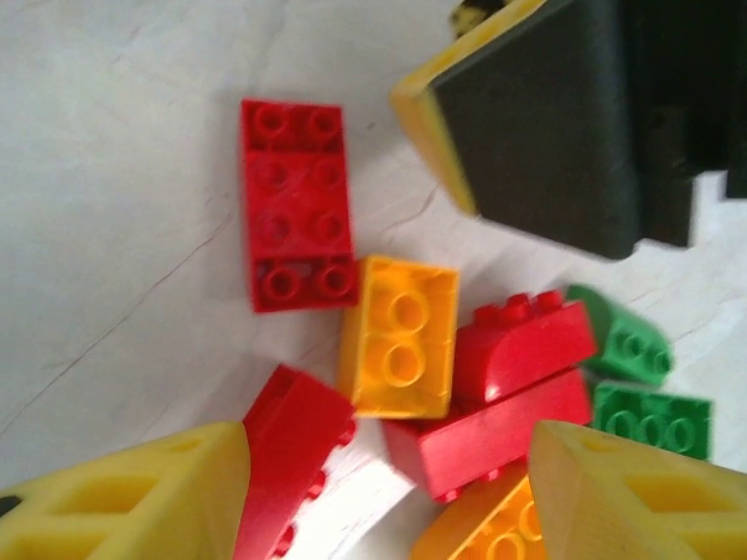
Sweeping the red lego near 514,343 closer to the green brick near 636,354: fingers go on which side of the red lego near 514,343, left or right, in the camera view?
Options: left | right
Answer: left
Which way should the gripper drift, right or left, to bump into the red lego near 514,343?
Options: left | right
Answer: right
